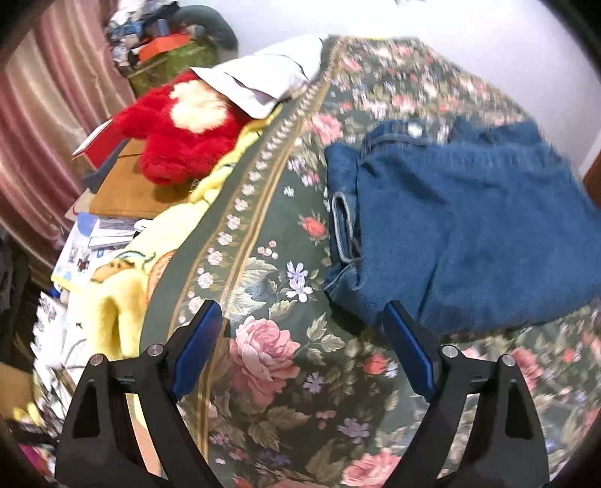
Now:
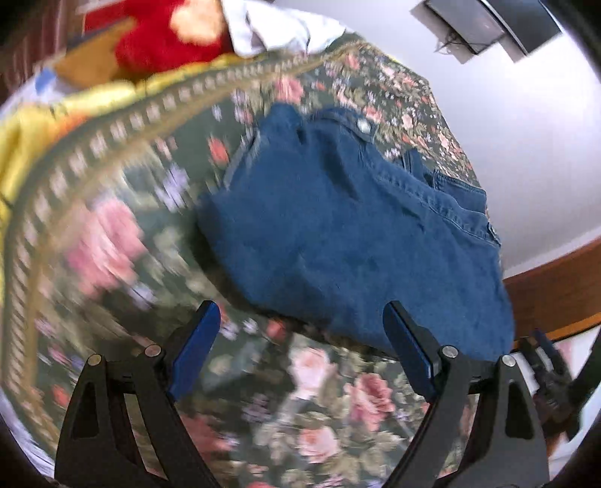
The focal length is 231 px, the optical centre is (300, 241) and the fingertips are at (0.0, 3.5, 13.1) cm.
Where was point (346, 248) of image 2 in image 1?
[460, 255]
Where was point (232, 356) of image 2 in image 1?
[398, 389]
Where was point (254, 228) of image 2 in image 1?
[392, 289]
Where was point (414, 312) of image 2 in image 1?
[536, 280]
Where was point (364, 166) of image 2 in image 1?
[434, 166]
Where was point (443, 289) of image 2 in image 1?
[548, 240]
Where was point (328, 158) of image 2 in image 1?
[405, 179]
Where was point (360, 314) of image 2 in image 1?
[494, 306]
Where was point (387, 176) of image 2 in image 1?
[456, 163]
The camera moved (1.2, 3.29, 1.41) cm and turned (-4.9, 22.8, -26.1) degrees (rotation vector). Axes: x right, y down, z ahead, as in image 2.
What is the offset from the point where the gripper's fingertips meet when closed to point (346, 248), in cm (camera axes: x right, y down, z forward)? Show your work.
Match in image 1: (460, 255)
Lens distortion: too large to triangulate
Depth ≈ 18.3 cm
Right of the camera = (x - centre x) × depth / focal length = (346 - 300) × 18.3 / 231 = 3.6 cm
Down from the camera = (y - centre y) × depth / focal length = (248 - 241) × 18.3 / 231 = 0.6 cm
Offset = (right, down, depth) - fingertips = (3.6, 0.6, 18.3) - (0.0, 3.5, 13.1) = (3.6, -2.9, 5.2) cm
Would the fingertips close on that exact spot? no
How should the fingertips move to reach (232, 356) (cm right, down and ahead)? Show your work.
Match in image 1: (398, 389)
Lens distortion: too large to triangulate
Depth ≈ 16.2 cm
Right of the camera ≈ -5.4 cm
Down from the camera ≈ 9.1 cm
Offset = (right, down, depth) - fingertips = (-5.4, 9.1, 16.2) - (0.0, 3.5, 13.1) = (-5.4, 5.6, 3.1) cm
Would the fingertips close on that exact spot? no
